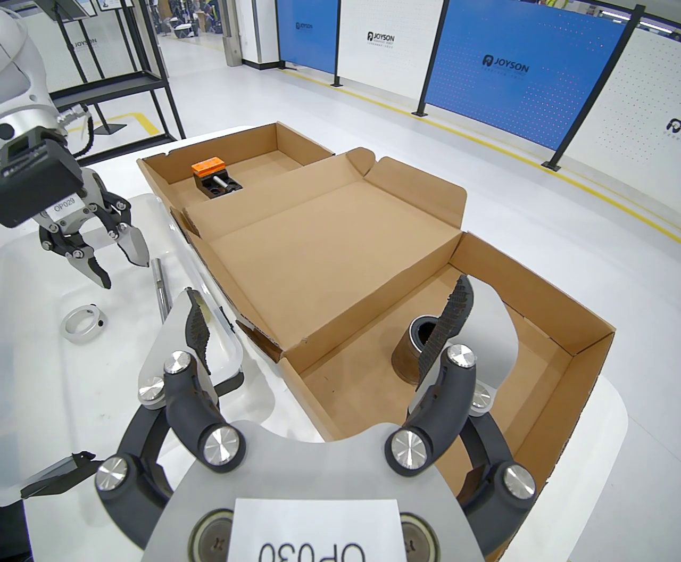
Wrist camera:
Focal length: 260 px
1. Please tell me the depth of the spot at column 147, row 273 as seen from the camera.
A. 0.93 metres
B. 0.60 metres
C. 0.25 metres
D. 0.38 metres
D
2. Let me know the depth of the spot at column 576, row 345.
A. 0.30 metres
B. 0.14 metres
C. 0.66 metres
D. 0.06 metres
A
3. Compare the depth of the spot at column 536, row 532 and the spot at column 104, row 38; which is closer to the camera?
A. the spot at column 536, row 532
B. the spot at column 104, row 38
A
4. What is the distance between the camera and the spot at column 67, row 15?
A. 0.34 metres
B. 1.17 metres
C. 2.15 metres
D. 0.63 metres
C
